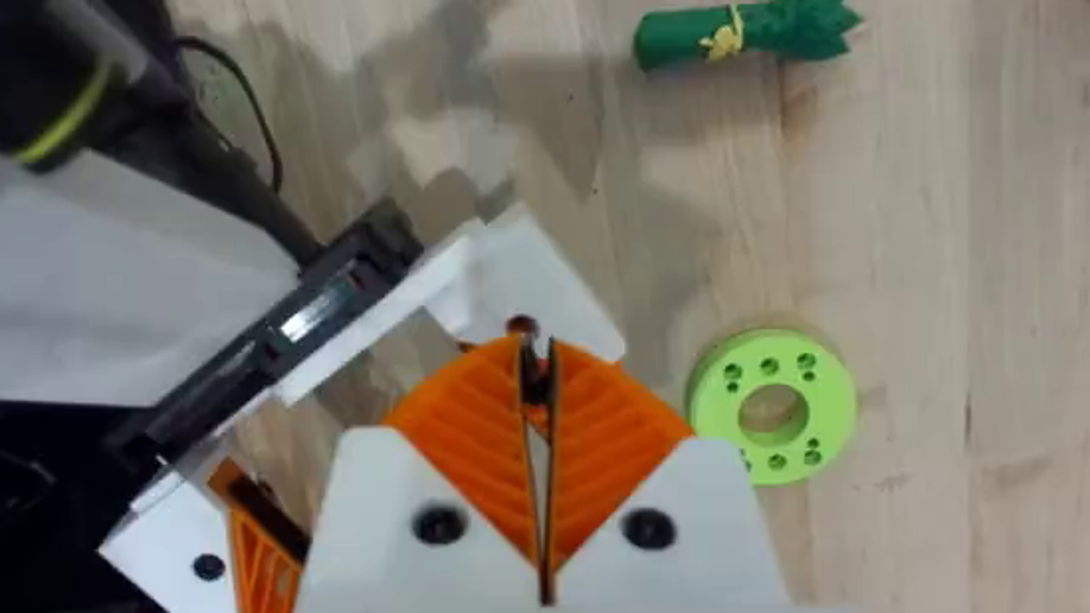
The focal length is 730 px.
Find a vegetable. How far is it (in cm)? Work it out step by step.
Position in the image: (746, 28)
Opposite edges: (636, 34), (861, 21)
Span in the image = √((861 − 636)² + (34 − 21)²) = 225 px
Physical span ≈ 10.1 cm
Depth = focal length × physical span ÷ span in the image = 730 × 10.1 ÷ 225 = 32.8 cm
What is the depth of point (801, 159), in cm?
36.6
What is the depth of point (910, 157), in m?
0.36
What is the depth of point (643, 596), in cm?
11.8
